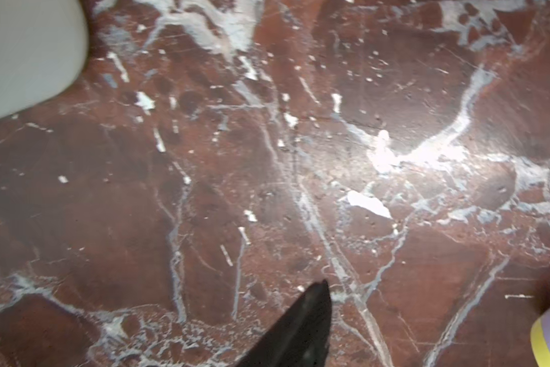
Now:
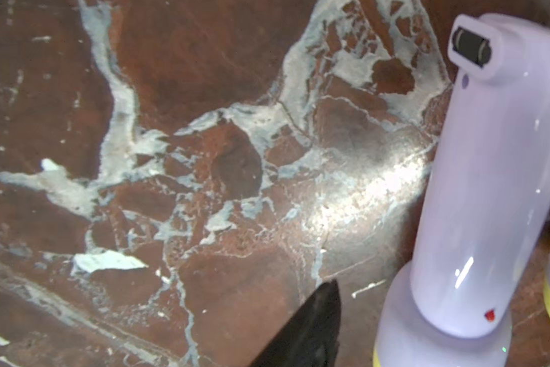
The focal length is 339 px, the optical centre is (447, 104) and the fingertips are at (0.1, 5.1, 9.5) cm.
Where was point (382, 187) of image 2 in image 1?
out of view
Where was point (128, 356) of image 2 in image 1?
[328, 267]
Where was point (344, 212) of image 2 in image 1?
[539, 245]
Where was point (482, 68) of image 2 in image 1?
out of view
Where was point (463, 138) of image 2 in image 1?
out of view
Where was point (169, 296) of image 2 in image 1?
[389, 242]
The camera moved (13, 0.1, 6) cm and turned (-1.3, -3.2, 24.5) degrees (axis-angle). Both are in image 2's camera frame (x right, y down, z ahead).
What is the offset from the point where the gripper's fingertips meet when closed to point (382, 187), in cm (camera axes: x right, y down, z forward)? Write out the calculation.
In image 1: out of view, so can't triangulate
Depth ~ 13.0 cm
Right of the camera ~ -2.5 cm
Down from the camera ~ 2.9 cm
From the fingertips = (right, down, depth) - fingertips = (-2.5, 2.9, 13.0) - (0.1, 5.1, 9.5) = (-2.6, -2.2, 3.5) cm
Would the fingertips close on that exact spot? no
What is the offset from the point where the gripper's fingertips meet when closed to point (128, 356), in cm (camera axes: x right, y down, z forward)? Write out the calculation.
In image 1: (328, 267)
Lens distortion: small
Corrected for the turn = (328, 267) rotated by (1.3, 3.2, -24.5) degrees = (424, 286)
Shift in x = 424 - 128 = 296 px
Pixels from centre = 424 - 447 = -23 px
Depth = (focal length * move right - pixels from centre * move ahead) / shift = (339 * 13 - (-23) * 6) / 296 = (4407 - (-138)) / 296 = 4545 / 296 = 15.4 cm
Right of the camera ~ -14.5 cm
Down from the camera ~ 10.7 cm
From the fingertips = (right, down, depth) - fingertips = (-14.5, 10.7, 15.4) - (0.1, 5.1, 9.5) = (-14.6, 5.6, 5.9) cm
Would the fingertips close on that exact spot? no
